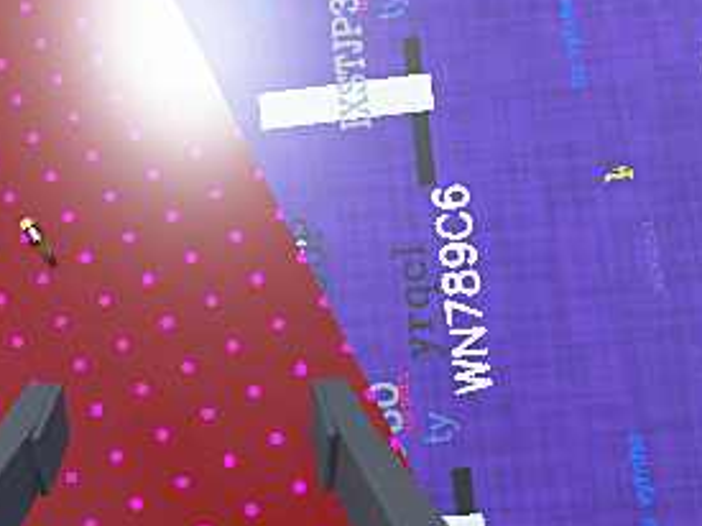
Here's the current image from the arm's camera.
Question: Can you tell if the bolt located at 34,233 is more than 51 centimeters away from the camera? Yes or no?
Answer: no

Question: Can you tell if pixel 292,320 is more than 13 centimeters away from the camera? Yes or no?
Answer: yes

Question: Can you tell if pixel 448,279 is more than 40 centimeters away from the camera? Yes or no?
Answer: no

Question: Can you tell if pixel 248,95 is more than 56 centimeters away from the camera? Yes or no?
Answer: no

